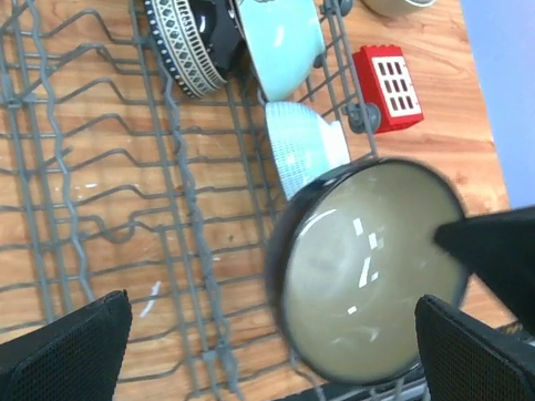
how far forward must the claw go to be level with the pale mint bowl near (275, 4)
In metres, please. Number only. 0.327
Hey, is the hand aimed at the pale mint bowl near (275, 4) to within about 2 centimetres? Nope.
